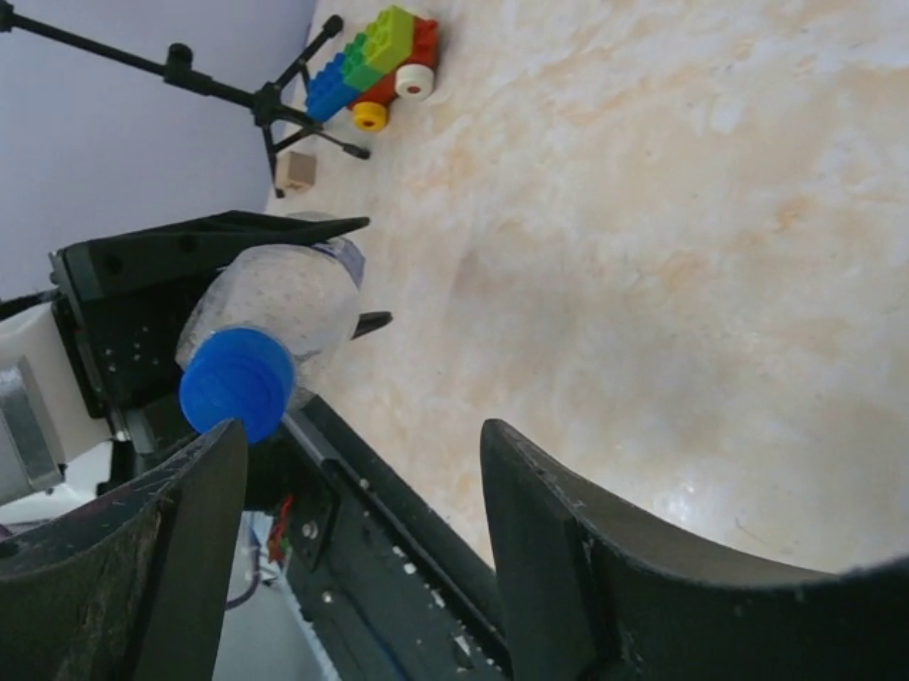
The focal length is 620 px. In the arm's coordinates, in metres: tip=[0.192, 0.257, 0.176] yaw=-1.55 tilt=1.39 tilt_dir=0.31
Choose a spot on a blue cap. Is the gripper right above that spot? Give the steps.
Blue cap: pixel (240, 375)
Spot straight below the gripper: (733, 481)
Gap right in the image ~ -0.027 m
Gap up in the image ~ 0.017 m
Image right, in the arm's axes = (cos(yaw), sin(yaw)) = (cos(-1.55), sin(-1.55)) = (0.021, -1.000)
Image up, in the arm's axes = (-sin(yaw), cos(yaw)) = (1.000, 0.021)
Move = gap right * image right + gap up * image up = -0.027 * (0.021, -1.000) + 0.017 * (1.000, 0.021) = (0.016, 0.027) m
New position = tip + move = (0.192, 0.257) + (0.016, 0.027) = (0.208, 0.284) m
Distance to move = sqrt(0.016**2 + 0.027**2) = 0.031 m
Lined up (within 0.02 m)? 0.031 >= 0.02, so no
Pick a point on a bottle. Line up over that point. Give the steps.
Bottle: pixel (281, 318)
Spot straight below the gripper: (733, 481)
Gap right in the image ~ -0.062 m
Gap up in the image ~ 0.051 m
Image right, in the arm's axes = (cos(yaw), sin(yaw)) = (cos(-1.55), sin(-1.55)) = (0.021, -1.000)
Image up, in the arm's axes = (-sin(yaw), cos(yaw)) = (1.000, 0.021)
Move = gap right * image right + gap up * image up = -0.062 * (0.021, -1.000) + 0.051 * (1.000, 0.021) = (0.050, 0.063) m
New position = tip + move = (0.192, 0.257) + (0.050, 0.063) = (0.242, 0.320) m
Distance to move = sqrt(0.050**2 + 0.063**2) = 0.080 m
Already lined up (within 0.02 m)? 0.080 >= 0.02, so no
